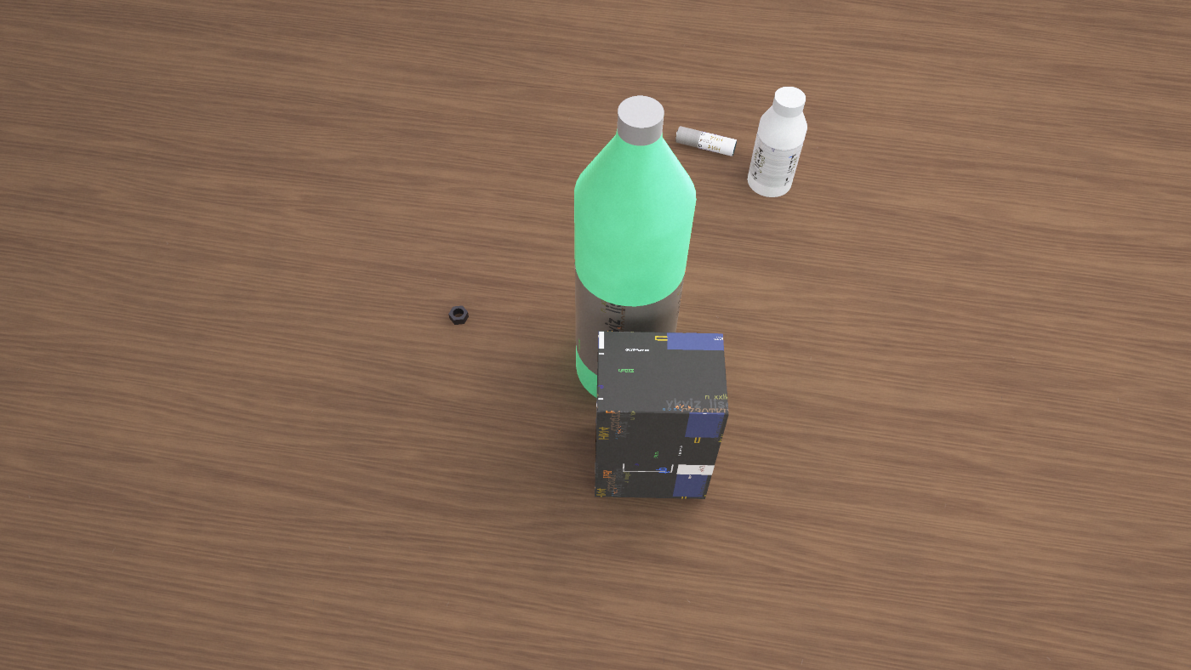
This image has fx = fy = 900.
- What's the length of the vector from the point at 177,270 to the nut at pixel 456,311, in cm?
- 28.7 cm.
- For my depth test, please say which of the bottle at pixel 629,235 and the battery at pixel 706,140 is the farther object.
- The battery.
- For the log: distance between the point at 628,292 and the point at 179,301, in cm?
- 47.4 cm.
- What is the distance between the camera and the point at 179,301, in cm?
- 87.8 cm.
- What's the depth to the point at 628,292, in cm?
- 67.6 cm.
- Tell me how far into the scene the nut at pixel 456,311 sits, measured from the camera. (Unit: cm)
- 87.0 cm.
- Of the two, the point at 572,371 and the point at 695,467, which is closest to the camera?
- The point at 695,467.
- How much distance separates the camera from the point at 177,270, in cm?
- 89.8 cm.
